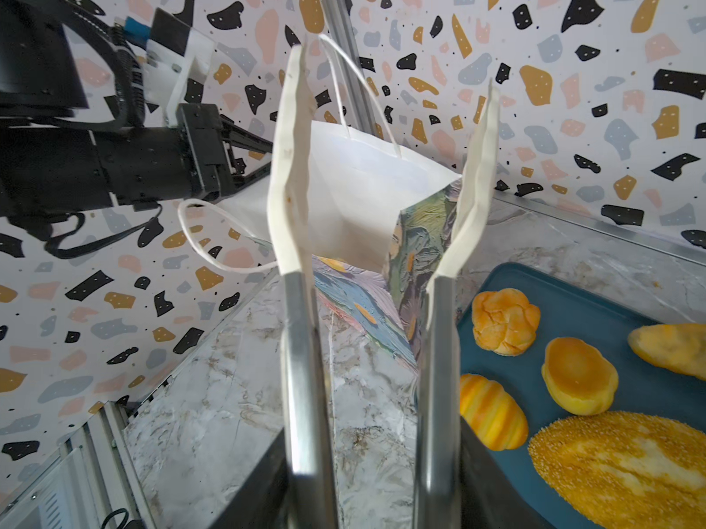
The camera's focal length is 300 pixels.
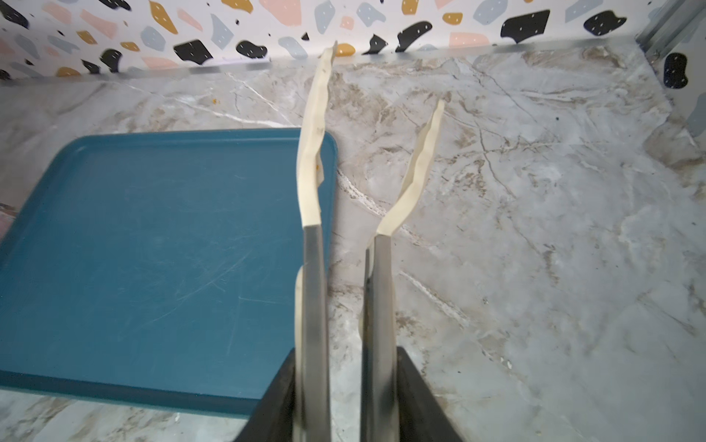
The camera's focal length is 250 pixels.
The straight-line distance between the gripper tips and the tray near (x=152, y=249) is 27 cm.
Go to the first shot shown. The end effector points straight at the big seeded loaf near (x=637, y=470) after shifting 23 cm right and 19 cm down.
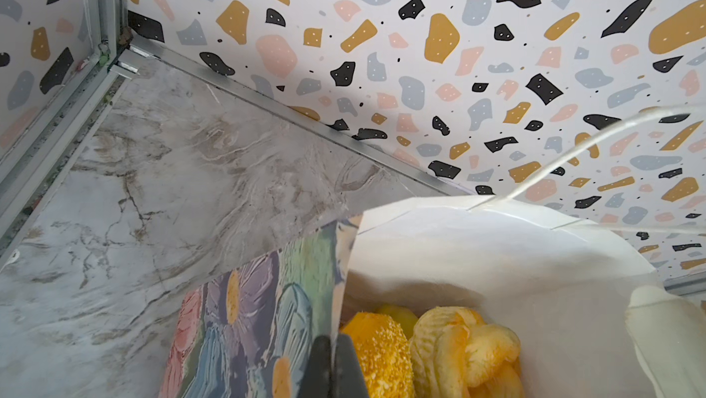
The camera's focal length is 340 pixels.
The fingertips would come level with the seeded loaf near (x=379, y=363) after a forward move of 6 cm.
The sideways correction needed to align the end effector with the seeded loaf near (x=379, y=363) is 3 cm right.
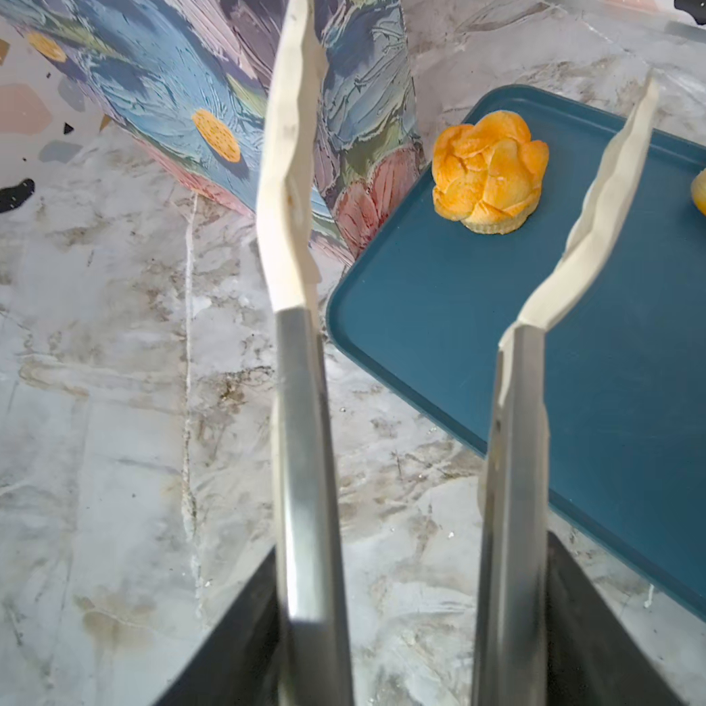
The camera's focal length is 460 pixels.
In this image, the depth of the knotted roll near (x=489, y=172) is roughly 31 cm.
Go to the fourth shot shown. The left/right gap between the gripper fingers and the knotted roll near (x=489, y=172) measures 5 cm right.
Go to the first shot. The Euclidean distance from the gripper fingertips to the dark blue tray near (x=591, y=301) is 44 cm.
